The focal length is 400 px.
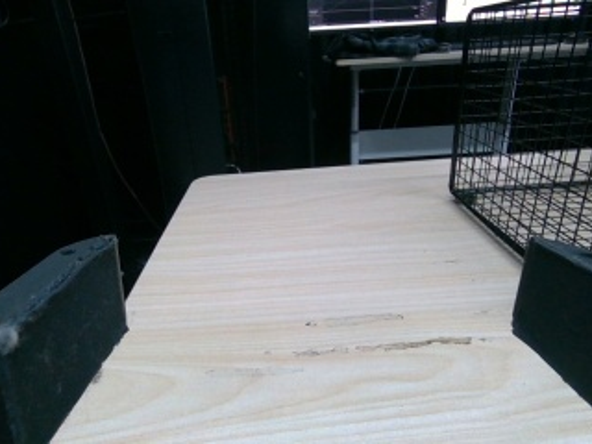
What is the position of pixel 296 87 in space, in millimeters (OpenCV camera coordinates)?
(3, -536, 1604)

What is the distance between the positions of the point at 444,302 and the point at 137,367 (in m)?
0.182

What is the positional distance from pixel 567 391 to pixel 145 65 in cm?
147.5

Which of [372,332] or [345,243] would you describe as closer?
[372,332]

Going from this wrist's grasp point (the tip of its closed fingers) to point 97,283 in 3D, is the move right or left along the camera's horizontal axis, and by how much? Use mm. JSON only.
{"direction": "left", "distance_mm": 44}

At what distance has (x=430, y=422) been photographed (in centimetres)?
17.1

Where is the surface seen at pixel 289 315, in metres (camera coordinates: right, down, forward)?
(-0.004, 0.057, 0.244)

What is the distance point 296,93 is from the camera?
161.5cm

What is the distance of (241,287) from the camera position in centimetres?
27.6

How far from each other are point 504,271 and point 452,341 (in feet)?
0.299

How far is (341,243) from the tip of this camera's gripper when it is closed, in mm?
218

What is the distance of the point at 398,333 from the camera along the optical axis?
225 millimetres

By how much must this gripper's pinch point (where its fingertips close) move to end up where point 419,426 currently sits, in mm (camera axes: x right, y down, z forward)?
(46, 79, 56)

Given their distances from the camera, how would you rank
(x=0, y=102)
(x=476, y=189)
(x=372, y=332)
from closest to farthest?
(x=372, y=332) → (x=476, y=189) → (x=0, y=102)

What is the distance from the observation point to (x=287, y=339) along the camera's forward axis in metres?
0.224

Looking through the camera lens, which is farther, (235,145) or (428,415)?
(235,145)

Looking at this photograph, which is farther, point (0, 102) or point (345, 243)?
point (0, 102)

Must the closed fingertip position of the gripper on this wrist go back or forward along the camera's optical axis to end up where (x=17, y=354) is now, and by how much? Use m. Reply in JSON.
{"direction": "back", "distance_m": 0.060}

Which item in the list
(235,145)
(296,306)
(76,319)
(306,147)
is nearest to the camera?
(76,319)

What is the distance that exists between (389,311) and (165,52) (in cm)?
140.6

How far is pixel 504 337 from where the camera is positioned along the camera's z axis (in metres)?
0.218

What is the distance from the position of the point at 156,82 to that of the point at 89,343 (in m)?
1.512

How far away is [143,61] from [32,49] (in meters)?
0.328

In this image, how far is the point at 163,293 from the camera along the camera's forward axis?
27.4 centimetres

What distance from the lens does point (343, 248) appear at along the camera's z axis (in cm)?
32.1

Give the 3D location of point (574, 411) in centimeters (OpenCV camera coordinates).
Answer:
(11.9, 8.1, 17.4)

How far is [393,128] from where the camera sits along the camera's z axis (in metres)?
2.060
